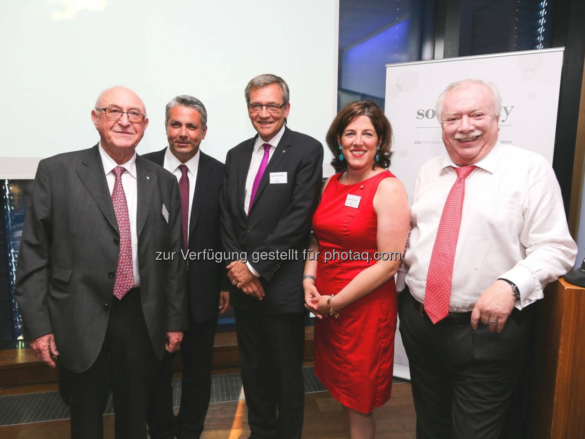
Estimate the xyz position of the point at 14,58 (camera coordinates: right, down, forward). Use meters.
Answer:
(-1.77, -1.02, 2.19)

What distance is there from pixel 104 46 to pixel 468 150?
2.33 m

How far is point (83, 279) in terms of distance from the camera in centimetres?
135

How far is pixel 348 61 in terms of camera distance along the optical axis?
3.14 m

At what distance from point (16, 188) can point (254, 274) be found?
2.34 metres

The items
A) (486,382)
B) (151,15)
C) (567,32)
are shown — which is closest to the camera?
(486,382)

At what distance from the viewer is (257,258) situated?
5.35ft

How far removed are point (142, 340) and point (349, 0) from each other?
3.17 meters

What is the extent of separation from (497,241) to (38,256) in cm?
172

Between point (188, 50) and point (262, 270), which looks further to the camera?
point (188, 50)

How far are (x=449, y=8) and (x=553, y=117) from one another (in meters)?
1.43

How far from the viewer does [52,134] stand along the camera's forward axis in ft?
7.67

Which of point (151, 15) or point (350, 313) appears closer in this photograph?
point (350, 313)

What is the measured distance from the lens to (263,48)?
252 centimetres

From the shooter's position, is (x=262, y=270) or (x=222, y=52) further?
(x=222, y=52)

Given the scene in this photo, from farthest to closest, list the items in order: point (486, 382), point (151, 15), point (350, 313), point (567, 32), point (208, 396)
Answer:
1. point (567, 32)
2. point (151, 15)
3. point (208, 396)
4. point (350, 313)
5. point (486, 382)

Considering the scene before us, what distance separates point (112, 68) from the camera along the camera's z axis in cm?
234

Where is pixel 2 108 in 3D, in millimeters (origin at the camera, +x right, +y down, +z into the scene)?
(-1879, -718, 2229)

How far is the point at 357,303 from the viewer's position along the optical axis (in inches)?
62.0

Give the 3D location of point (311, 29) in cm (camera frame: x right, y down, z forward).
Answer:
(13, -139, 258)

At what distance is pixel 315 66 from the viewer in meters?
2.63

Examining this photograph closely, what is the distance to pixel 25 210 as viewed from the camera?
2778 millimetres

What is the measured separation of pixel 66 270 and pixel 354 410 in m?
1.38
